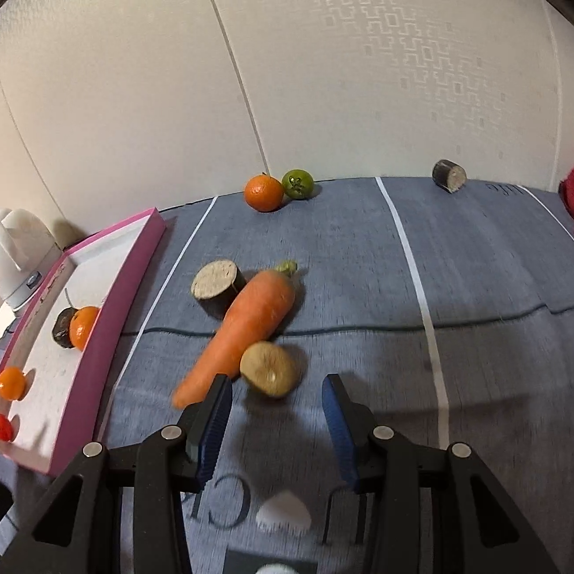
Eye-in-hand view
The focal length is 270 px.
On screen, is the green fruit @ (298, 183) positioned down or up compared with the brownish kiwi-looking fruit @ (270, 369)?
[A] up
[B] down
[A]
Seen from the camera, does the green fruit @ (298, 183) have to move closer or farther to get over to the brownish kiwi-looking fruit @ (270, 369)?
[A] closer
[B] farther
[A]
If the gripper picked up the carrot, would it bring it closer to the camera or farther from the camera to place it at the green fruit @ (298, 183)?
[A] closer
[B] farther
[B]
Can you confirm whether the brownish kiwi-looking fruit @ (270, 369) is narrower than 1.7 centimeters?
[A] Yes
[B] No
[B]
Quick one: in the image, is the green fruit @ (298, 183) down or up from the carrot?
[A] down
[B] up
[B]
